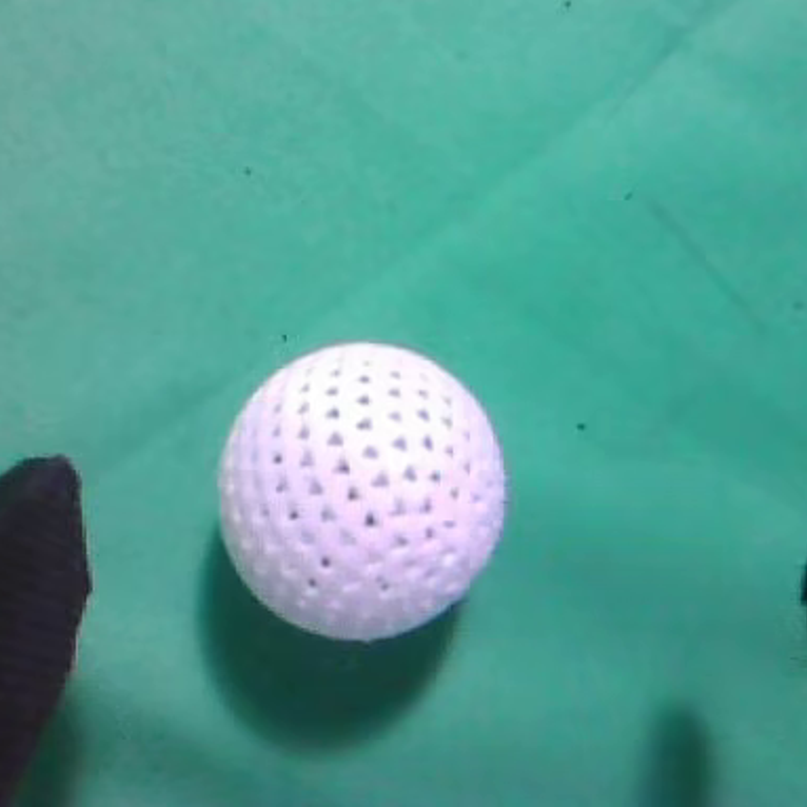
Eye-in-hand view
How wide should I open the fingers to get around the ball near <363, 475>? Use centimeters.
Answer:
3.8 centimeters
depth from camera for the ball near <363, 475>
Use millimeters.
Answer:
130 millimeters
